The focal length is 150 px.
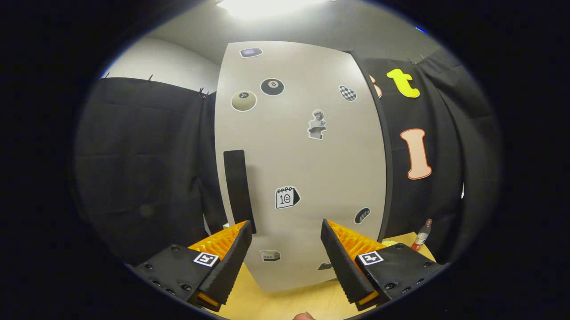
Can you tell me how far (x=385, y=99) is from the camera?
24.74 inches

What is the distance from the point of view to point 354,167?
0.913 ft

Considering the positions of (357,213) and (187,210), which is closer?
(357,213)

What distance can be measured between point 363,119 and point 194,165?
109.1 centimetres

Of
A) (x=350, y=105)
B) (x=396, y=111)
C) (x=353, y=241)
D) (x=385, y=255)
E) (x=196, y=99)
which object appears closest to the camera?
(x=385, y=255)

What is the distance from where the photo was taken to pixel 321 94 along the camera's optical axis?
267 mm

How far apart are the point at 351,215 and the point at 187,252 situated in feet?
0.988

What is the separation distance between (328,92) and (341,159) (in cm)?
16.7

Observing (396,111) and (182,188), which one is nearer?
(396,111)

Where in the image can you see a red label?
(421, 236)

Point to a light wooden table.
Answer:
(285, 302)

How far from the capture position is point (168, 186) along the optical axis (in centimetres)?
69.2

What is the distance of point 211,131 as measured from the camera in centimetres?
101.1

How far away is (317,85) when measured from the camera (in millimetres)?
266

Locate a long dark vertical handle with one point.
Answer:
[238,189]

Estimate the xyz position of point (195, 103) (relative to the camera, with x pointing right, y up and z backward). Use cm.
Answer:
(-89.6, 69.4, -107.7)

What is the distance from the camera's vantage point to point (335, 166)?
27.3 cm

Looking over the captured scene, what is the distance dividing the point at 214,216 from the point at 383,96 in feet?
4.640

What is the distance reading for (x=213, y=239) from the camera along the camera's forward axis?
9.7cm

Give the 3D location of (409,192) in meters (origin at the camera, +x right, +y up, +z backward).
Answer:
(0.677, -0.169, -0.592)
